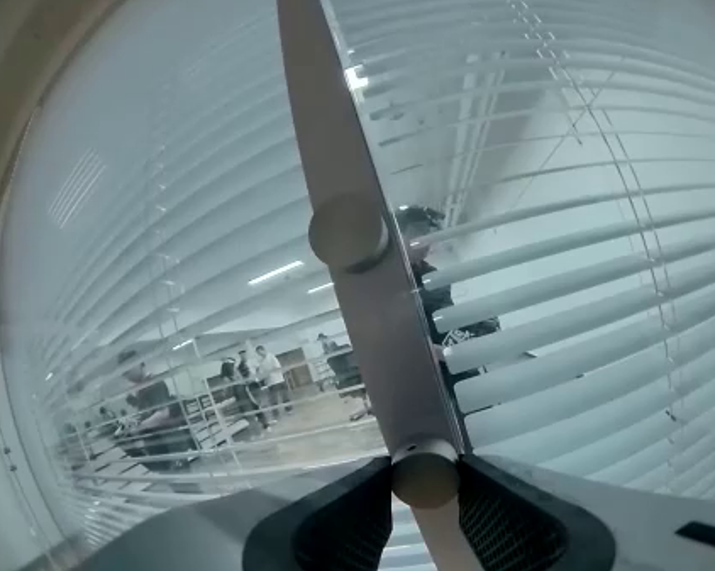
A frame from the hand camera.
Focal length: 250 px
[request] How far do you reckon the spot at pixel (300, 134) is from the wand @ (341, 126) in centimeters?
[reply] 2.3 centimeters
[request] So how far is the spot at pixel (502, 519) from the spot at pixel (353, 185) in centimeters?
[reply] 14.5 centimeters
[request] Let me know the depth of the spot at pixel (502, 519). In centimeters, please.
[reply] 4.8 centimeters
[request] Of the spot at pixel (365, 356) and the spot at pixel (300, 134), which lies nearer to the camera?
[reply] the spot at pixel (365, 356)
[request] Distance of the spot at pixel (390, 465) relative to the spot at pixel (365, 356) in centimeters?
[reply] 4.5 centimeters
